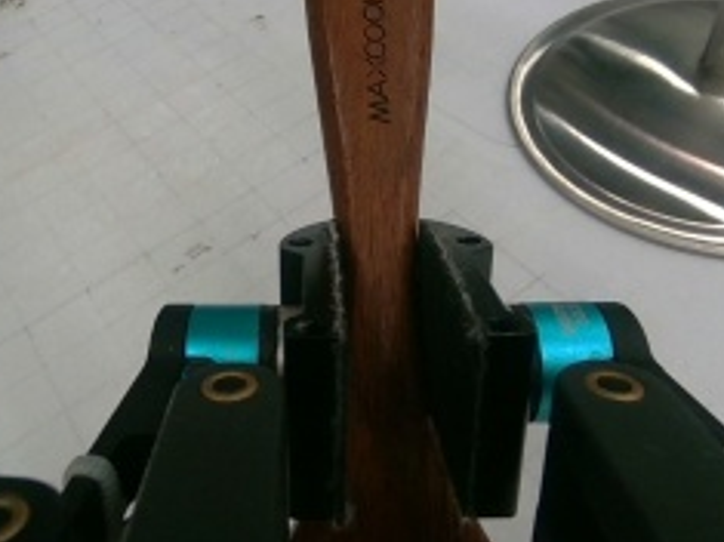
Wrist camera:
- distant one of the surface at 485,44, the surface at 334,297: The surface at 485,44
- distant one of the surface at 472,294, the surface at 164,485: The surface at 472,294
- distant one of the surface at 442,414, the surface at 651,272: The surface at 651,272
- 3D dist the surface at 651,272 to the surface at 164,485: 7.7 inches
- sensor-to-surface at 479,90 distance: 10.9 inches
